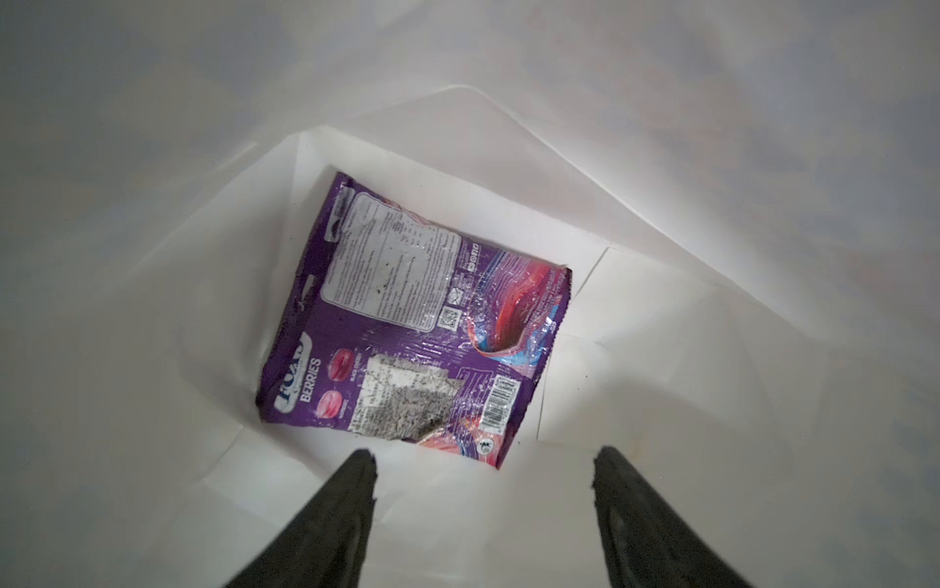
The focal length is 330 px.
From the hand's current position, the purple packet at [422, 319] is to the left.
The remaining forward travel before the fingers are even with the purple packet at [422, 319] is 4 in.
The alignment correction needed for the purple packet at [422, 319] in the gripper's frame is 1 in left and 1 in down.
